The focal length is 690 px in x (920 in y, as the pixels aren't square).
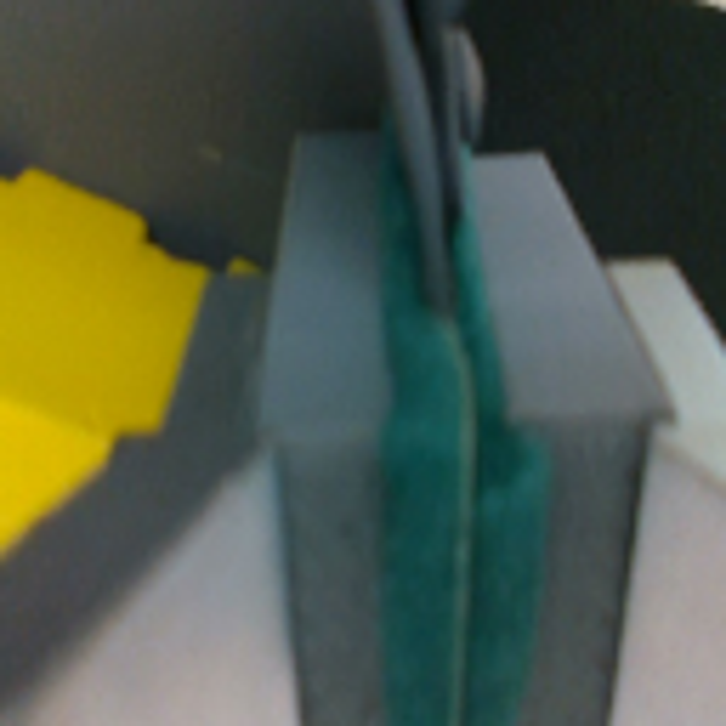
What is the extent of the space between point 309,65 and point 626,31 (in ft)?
0.238

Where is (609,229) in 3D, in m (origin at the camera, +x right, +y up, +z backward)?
(0.062, 0.026, -0.175)

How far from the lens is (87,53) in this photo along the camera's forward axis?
0.505 feet

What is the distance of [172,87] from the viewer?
0.156 metres

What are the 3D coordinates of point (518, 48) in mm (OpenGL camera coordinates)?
(36, 56, -160)

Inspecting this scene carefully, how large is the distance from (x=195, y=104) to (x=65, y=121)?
30 millimetres

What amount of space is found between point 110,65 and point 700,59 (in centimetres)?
13.4

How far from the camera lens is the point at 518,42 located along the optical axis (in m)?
0.160

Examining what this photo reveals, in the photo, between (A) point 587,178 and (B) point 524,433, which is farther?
(A) point 587,178

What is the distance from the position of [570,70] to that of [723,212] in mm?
49

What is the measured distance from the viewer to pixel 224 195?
0.536 feet

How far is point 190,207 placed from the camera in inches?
6.47

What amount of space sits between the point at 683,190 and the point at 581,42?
3.9cm

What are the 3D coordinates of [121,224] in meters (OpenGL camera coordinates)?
(-0.057, 0.026, -0.163)

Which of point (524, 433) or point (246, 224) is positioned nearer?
point (524, 433)

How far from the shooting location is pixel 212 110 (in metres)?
0.158

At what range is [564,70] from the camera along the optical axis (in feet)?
0.531

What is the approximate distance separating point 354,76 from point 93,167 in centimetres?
6.2

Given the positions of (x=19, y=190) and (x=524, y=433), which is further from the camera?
(x=19, y=190)

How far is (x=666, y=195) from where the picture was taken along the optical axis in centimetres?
17.2

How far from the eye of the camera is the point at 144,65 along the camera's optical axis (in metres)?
0.155
